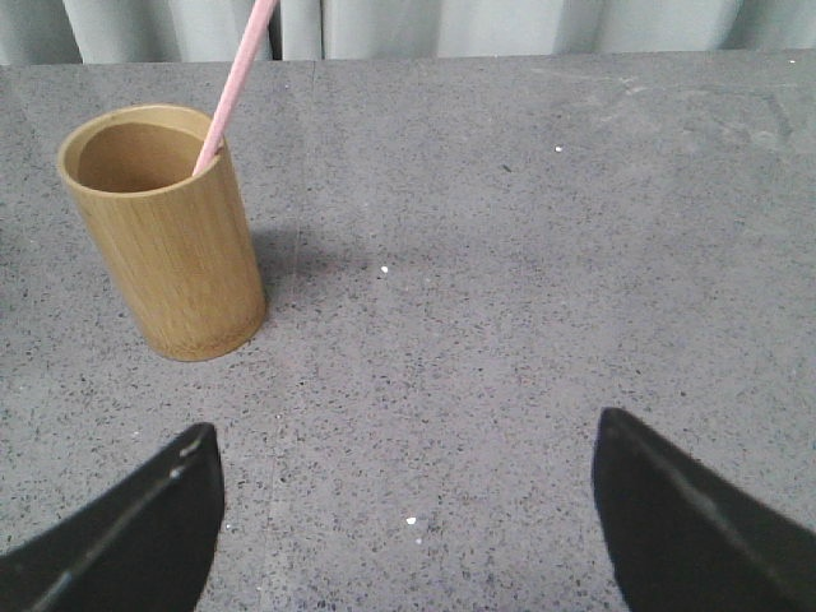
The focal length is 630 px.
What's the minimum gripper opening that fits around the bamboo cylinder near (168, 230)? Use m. Approximately 0.075 m.
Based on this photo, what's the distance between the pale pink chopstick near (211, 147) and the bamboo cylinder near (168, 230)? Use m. 0.045 m
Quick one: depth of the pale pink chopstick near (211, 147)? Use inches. 12.0 in from the camera.
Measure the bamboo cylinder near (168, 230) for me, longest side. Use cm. I'd put the bamboo cylinder near (168, 230) at 14.8 cm.
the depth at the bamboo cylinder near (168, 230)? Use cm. It's 30.5 cm away.
